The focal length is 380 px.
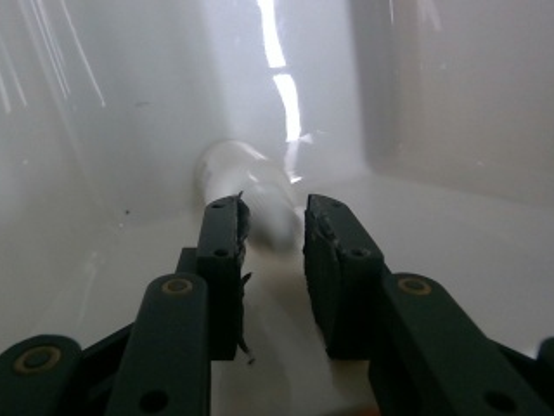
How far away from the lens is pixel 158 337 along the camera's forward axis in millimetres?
57

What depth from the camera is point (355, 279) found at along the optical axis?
7.9cm

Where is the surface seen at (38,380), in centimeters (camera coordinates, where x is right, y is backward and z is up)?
(-3.4, -5.0, -2.4)

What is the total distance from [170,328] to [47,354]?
1.9 centimetres

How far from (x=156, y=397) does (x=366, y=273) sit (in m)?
0.05

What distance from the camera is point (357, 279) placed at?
79 mm

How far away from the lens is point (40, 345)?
0.06 meters

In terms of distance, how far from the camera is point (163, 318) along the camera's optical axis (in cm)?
6.2

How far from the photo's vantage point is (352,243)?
84 millimetres

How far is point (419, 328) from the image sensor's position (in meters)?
0.06

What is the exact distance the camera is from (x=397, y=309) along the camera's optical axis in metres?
0.07

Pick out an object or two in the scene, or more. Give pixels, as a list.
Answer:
- small white cylinder (246, 179)

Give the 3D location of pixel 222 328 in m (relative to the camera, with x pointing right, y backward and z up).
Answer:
(-0.012, -0.082, -0.026)

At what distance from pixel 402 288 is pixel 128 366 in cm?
5.0
